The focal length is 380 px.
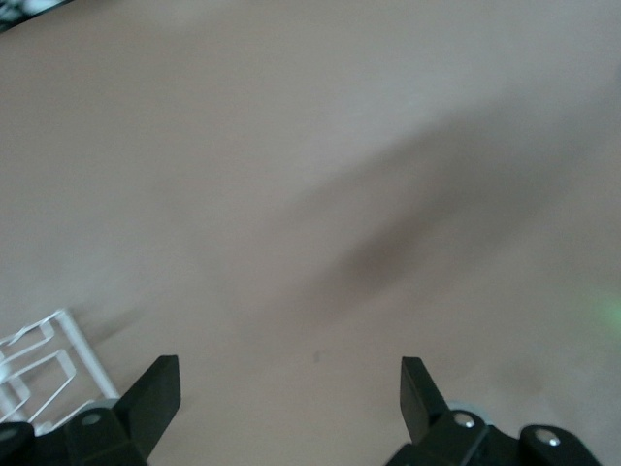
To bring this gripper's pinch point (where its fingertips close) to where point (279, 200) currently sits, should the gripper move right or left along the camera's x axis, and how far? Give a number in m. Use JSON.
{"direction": "left", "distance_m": 0.045}

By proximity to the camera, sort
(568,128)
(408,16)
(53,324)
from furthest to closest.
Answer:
(568,128) > (408,16) > (53,324)

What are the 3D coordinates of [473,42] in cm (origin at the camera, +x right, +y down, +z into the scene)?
(28.9, -35.3, 67.6)

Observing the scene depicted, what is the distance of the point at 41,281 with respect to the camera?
1.853 feet

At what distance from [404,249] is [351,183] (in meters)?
0.146

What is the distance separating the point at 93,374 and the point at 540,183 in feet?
2.717

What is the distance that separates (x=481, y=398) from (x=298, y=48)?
2.267 ft

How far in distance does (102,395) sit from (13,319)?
17.4cm

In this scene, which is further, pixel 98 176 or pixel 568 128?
pixel 568 128

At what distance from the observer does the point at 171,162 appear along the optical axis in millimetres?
595

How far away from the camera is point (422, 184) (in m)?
0.658

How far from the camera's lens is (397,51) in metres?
0.654

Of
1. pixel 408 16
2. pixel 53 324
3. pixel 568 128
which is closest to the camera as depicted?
pixel 53 324

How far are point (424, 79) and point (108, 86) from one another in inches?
20.65

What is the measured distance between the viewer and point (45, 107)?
568 mm

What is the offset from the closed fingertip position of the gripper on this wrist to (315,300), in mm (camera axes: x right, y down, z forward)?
(14, 43, 463)

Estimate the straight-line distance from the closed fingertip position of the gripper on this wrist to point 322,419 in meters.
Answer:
0.523

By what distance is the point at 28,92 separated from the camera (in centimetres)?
56.5

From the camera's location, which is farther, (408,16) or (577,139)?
(577,139)

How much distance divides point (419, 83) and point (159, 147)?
1.489 feet

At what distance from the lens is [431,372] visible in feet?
2.152

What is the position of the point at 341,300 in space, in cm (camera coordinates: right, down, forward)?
(4.6, 10.6, 63.3)

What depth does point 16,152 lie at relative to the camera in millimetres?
562

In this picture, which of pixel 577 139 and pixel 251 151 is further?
pixel 577 139

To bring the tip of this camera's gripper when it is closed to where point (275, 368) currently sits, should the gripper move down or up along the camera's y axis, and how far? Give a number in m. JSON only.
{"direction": "down", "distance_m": 0.153}

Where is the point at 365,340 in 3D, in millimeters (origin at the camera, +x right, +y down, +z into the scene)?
(88, 175, 639)

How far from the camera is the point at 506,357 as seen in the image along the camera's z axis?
0.678 m
